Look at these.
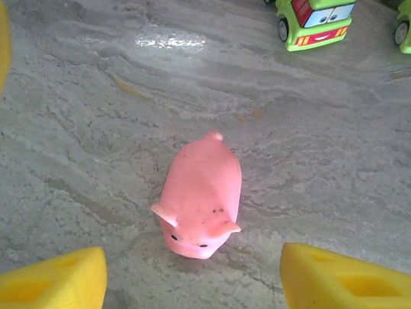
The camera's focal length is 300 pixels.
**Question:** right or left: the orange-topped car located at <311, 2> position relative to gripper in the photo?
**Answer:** Right.

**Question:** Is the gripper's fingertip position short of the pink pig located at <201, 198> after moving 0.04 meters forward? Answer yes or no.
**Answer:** No.

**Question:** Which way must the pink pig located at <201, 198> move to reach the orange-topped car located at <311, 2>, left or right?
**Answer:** Right.

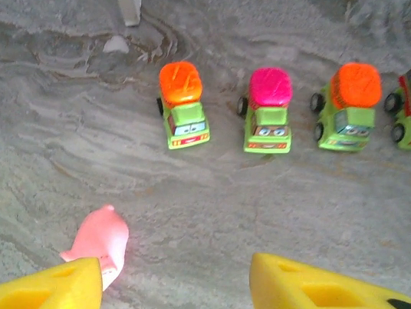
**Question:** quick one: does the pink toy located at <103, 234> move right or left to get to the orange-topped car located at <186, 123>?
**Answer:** Right.

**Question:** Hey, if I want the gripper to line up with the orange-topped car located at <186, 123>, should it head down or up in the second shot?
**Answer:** Up.

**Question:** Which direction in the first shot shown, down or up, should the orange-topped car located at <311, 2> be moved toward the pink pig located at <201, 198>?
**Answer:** Down.

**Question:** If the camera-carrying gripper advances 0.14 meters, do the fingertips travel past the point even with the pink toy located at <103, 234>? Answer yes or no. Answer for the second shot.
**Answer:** Yes.

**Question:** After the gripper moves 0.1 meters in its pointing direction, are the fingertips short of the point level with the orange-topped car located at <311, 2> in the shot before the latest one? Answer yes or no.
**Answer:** No.

